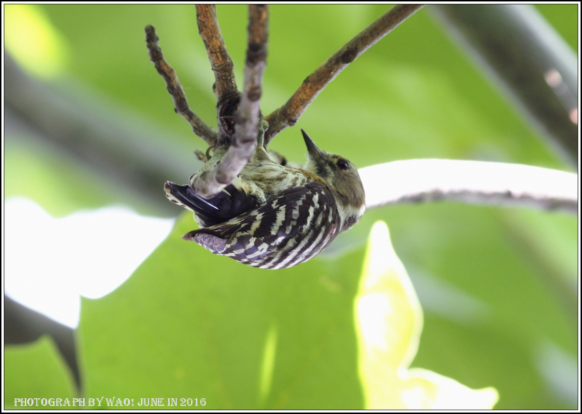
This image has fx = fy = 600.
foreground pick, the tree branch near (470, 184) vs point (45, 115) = The tree branch near (470, 184).
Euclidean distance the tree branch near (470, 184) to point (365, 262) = 7.9 cm.
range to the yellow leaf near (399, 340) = 33.9 cm.
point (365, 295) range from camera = 34.4 cm.
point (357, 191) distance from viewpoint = 33.6 cm.
